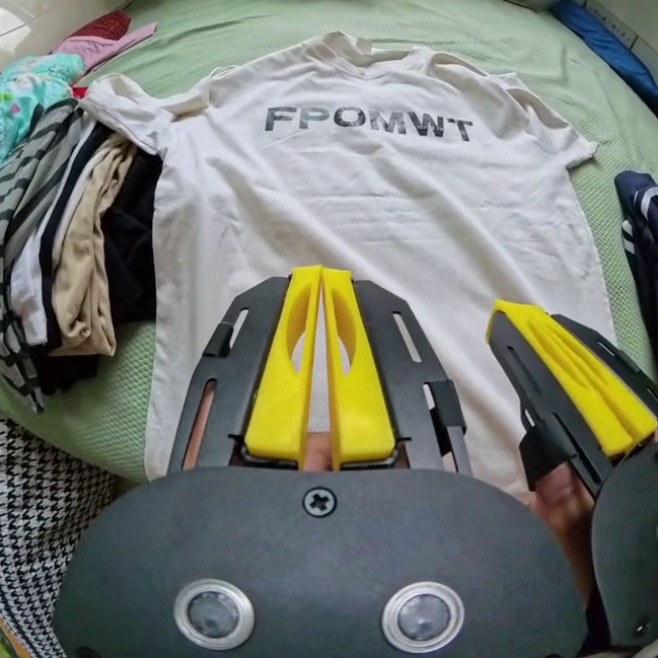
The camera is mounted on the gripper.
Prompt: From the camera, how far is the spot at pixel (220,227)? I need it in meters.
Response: 0.250 m.

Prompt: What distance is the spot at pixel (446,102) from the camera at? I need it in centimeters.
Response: 29.8 cm.

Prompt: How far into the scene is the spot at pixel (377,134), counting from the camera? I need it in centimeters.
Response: 28.9 cm.

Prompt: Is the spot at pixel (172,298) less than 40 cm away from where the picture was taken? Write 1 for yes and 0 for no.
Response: 1

